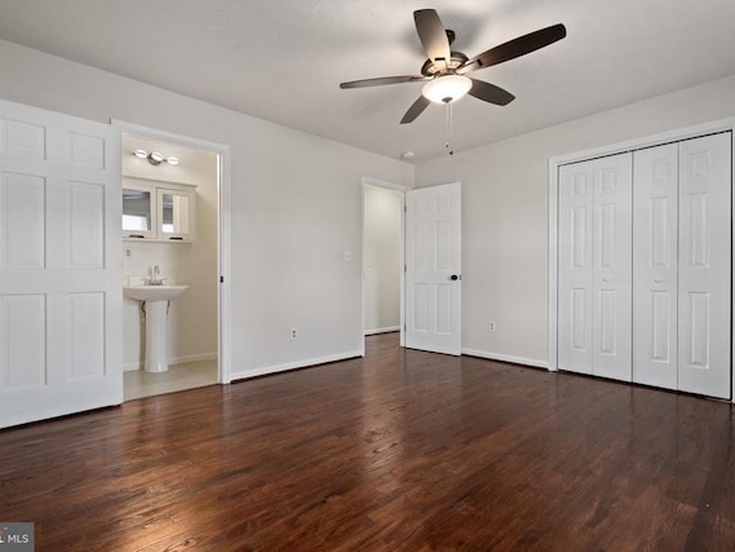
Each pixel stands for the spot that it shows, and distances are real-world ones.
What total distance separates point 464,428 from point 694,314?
235 cm

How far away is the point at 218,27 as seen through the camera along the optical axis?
251cm

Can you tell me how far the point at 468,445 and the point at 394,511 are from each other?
2.79ft

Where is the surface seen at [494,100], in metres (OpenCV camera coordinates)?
(0.89, -1.24, 2.86)

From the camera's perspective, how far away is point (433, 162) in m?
5.45

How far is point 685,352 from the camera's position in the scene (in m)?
3.52

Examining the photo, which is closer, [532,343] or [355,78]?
[355,78]

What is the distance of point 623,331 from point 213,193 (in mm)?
4685

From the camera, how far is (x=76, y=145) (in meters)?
2.88

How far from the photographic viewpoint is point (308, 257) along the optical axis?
14.8ft

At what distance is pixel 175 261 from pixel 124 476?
3058 millimetres

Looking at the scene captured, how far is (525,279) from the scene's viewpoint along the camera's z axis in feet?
15.0

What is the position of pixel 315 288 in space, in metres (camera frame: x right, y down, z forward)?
(-0.59, 0.15, 4.58)

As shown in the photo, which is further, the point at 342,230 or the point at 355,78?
the point at 342,230

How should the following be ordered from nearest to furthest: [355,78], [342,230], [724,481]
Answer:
[724,481], [355,78], [342,230]

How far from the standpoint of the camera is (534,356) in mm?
4493

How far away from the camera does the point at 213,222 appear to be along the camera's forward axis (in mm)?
4849

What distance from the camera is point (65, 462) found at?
7.16 feet

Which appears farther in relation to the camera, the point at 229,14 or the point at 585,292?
the point at 585,292

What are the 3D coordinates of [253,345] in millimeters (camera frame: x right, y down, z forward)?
(-1147, 702, 4016)

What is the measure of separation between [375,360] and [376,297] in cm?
229

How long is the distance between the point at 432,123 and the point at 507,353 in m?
2.71

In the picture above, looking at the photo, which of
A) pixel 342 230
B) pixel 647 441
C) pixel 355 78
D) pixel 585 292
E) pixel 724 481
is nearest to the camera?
pixel 724 481
